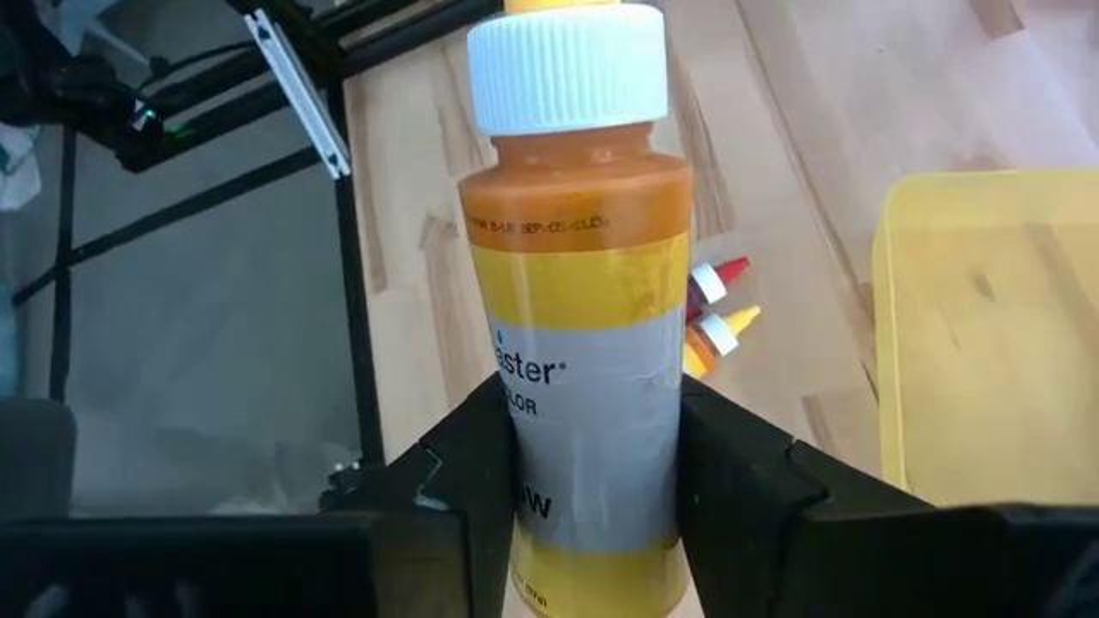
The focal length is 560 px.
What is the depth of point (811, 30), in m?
0.43
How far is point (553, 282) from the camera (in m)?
0.07
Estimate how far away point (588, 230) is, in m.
0.07
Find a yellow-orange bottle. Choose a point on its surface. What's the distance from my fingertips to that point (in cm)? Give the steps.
Where the fingertips would meet: at (600, 399), depth ≈ 10.9 cm
Yellow-orange bottle: at (577, 208), depth ≈ 6.8 cm
Ahead = object depth - fingertip depth = 6.8 - 10.9 = -4.1 cm
Right of the fingertips ≈ -0.7 cm
Down from the fingertips ≈ -3.0 cm
Distance = sqrt(ahead^2 + right^2 + down^2) = sqrt((-4.1)^2 + (-0.7)^2 + (-3.0)^2) = 5.1 cm
